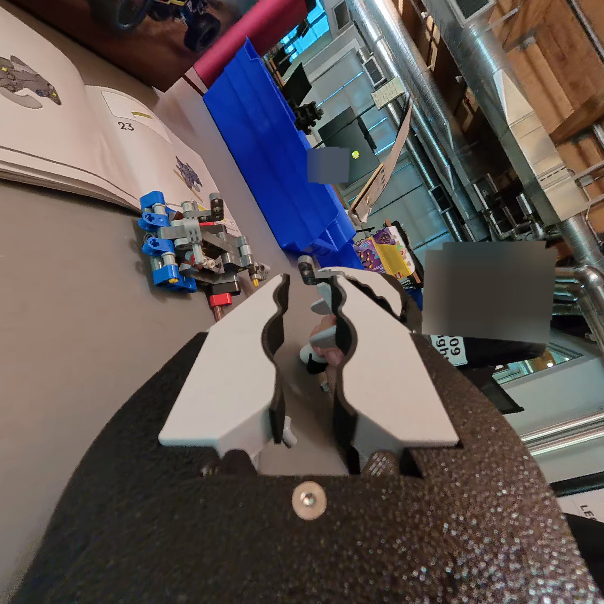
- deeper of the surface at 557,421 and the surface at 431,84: the surface at 431,84
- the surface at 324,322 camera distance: 27 cm
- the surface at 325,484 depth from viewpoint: 5 cm
